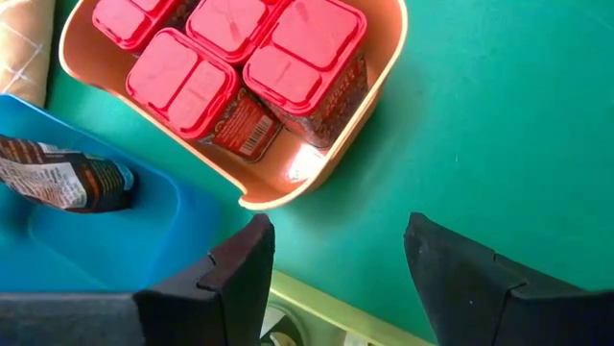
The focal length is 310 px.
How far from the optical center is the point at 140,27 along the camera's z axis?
192 mm

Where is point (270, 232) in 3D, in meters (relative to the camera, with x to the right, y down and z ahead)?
(-0.012, 0.017, 0.093)

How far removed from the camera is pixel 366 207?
0.754 feet

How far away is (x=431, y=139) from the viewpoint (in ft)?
0.748

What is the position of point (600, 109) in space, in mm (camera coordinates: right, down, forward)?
(197, -46, 209)

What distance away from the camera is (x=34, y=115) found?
225 millimetres

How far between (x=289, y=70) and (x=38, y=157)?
0.192 m

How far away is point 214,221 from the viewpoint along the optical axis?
24.4cm

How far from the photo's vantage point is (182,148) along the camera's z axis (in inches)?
10.61

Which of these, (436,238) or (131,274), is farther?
(131,274)

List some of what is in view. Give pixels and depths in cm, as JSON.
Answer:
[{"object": "dark wedge-shaped packet", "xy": [62, 178], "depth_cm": 21.9}]

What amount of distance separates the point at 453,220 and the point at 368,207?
0.193 ft

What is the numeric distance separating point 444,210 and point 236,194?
0.519 ft

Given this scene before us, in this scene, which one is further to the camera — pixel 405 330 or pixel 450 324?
pixel 405 330

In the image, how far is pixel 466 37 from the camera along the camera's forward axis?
234 mm

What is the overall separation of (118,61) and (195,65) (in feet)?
0.331

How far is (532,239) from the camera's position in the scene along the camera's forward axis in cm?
20.5

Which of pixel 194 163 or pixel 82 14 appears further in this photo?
pixel 194 163
